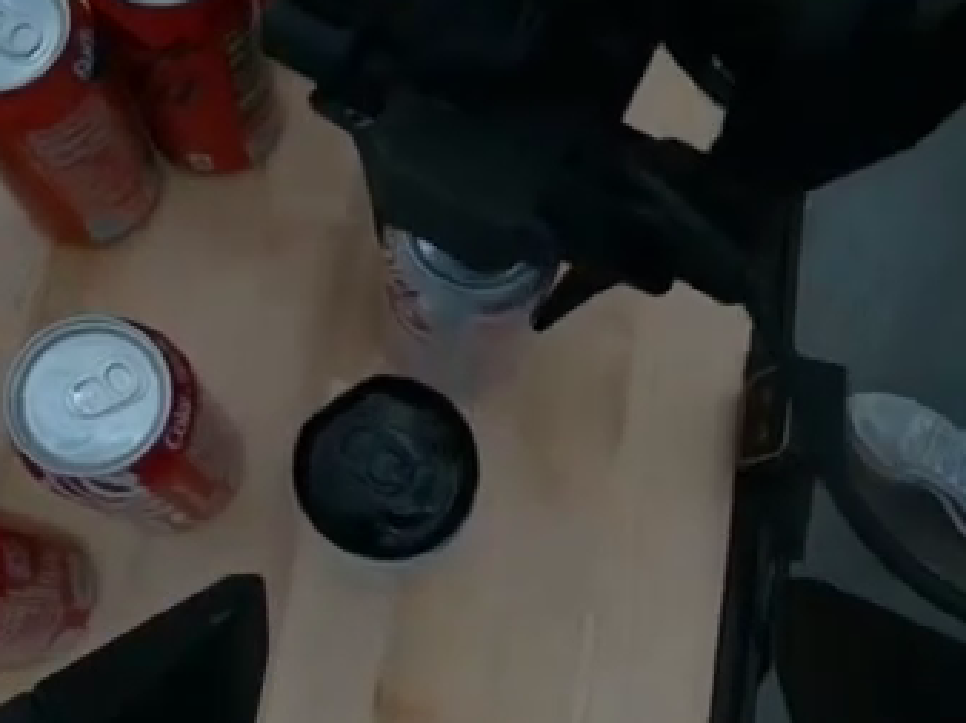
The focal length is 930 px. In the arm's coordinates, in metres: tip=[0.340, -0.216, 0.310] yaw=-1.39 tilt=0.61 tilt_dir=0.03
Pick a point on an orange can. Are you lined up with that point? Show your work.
Orange can: at (10, 52)
Going straight down, the gripper lands at: (397, 680)
Gap right in the image ≈ -0.144 m
Gap up in the image ≈ 0.211 m
Image right, in the arm's axes = (cos(yaw), sin(yaw)) = (cos(-1.39), sin(-1.39)) = (0.180, -0.984)
Image up, in the arm's axes = (-sin(yaw), cos(yaw)) = (0.984, 0.180)
Move = gap right · image right + gap up · image up = -0.144 · (0.180, -0.984) + 0.211 · (0.984, 0.180) = (0.182, 0.180) m
New position = tip + move = (0.340, -0.216) + (0.182, 0.180) = (0.522, -0.036) m
Distance to move = √(0.182² + 0.180²) = 0.256 m
Lined up (within 0.02 m)? 0.256 ≥ 0.02, so no
